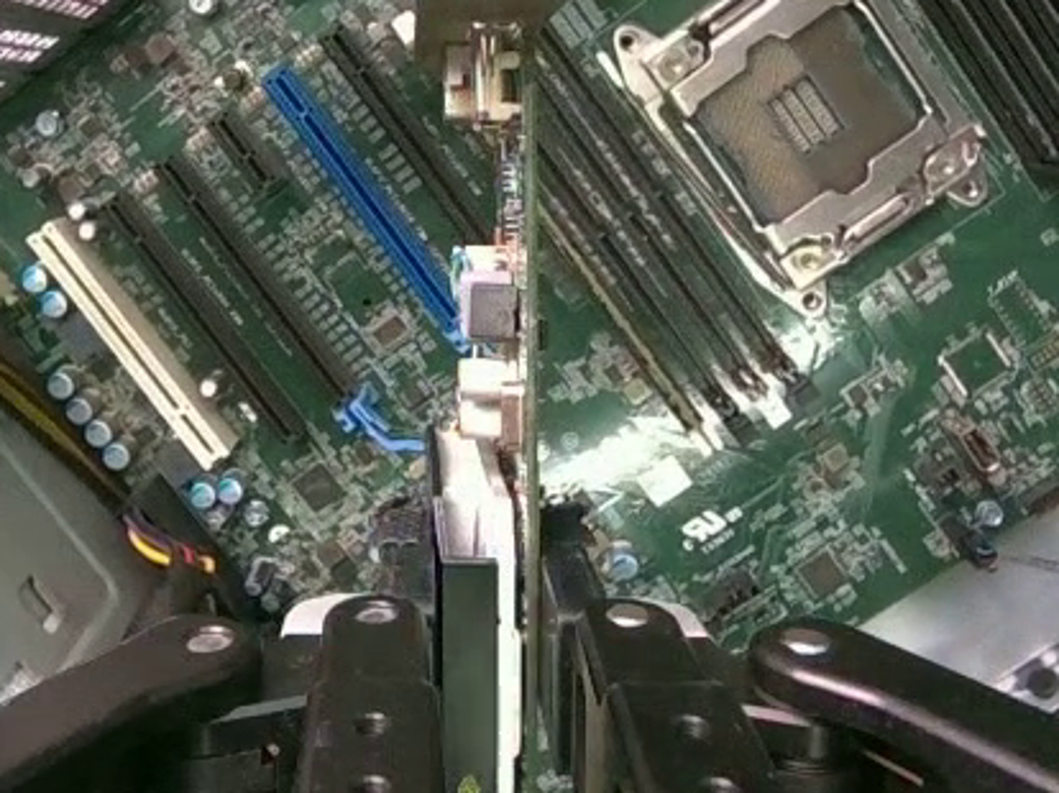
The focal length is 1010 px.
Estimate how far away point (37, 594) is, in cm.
25.8
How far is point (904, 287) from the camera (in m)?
0.30
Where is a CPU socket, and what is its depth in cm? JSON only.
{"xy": [801, 106], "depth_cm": 28.9}
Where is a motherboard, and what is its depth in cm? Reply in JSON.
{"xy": [842, 344], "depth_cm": 29.8}
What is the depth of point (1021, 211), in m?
0.29
